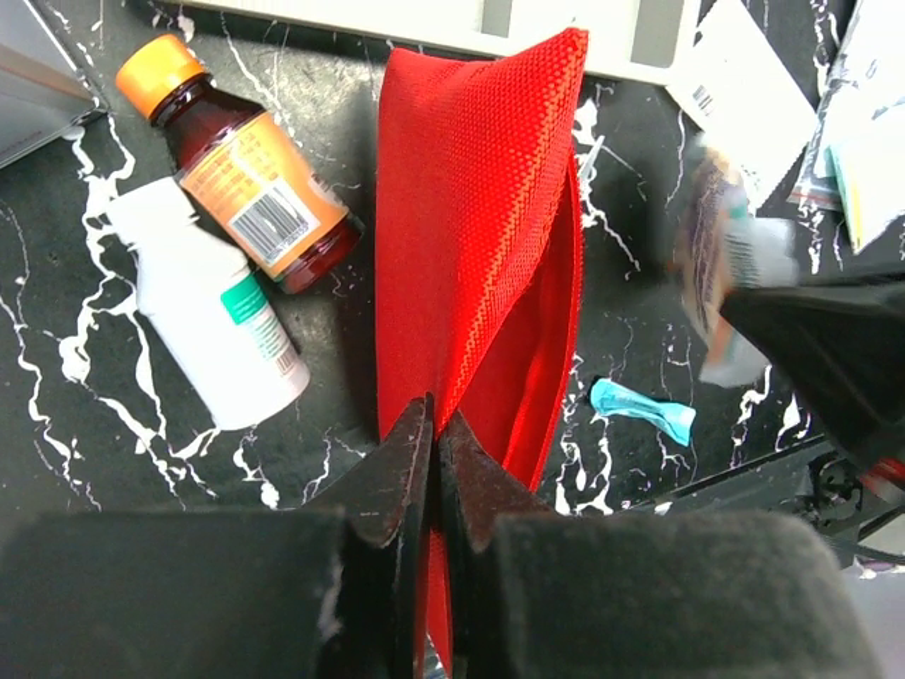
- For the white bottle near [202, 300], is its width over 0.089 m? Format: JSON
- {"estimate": false}
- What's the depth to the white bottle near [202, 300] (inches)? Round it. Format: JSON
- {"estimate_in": 8}
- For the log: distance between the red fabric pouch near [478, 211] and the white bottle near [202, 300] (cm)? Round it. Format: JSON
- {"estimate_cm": 14}
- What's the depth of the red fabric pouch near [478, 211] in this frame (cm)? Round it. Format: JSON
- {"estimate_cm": 11}
